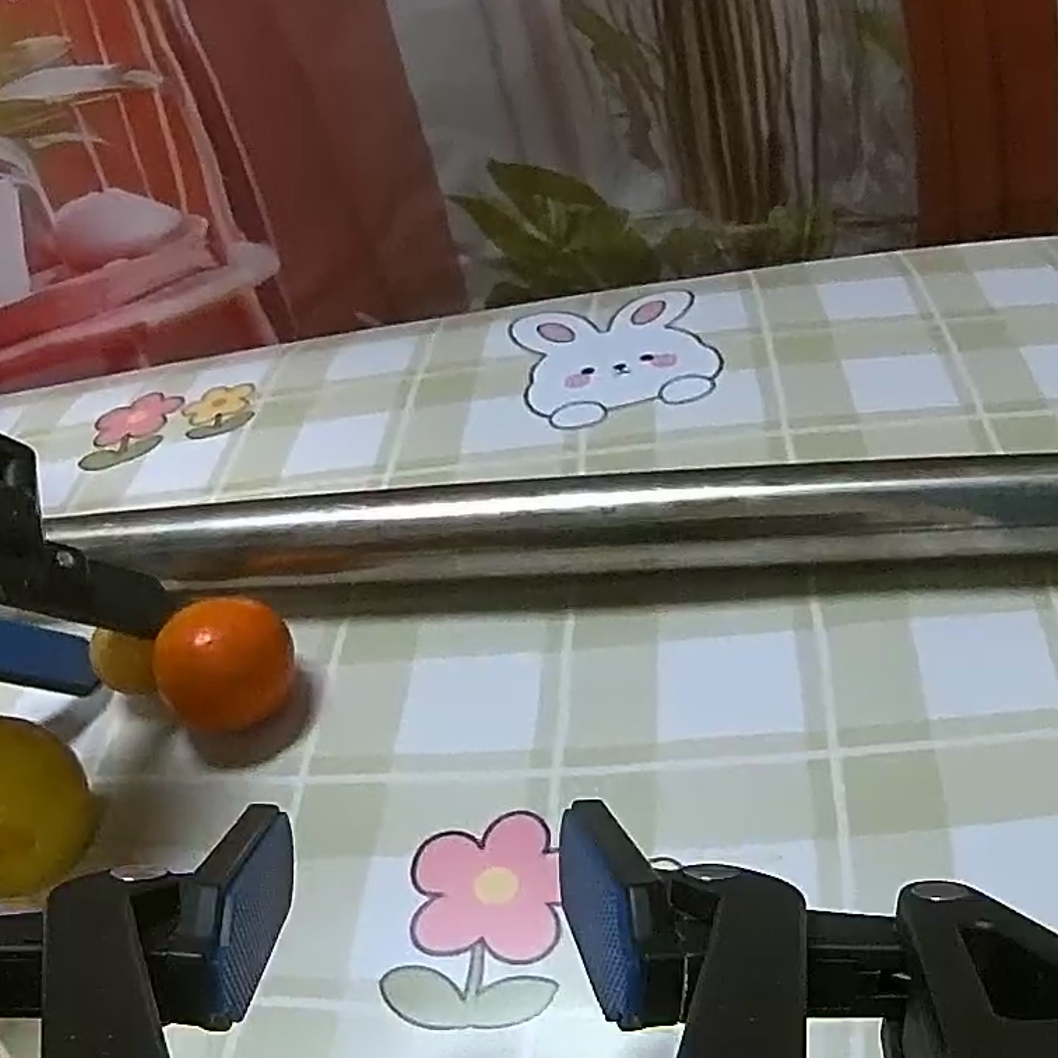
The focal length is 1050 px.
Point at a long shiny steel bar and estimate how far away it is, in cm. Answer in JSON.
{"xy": [754, 515], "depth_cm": 26.7}
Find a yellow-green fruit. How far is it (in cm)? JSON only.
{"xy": [6, 804], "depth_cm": 24.6}
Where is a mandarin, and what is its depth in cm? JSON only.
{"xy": [225, 664], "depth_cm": 27.9}
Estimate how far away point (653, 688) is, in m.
0.265
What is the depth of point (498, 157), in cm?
59.7
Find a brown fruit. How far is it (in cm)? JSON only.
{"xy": [120, 657], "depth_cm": 29.5}
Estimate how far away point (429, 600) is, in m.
0.312
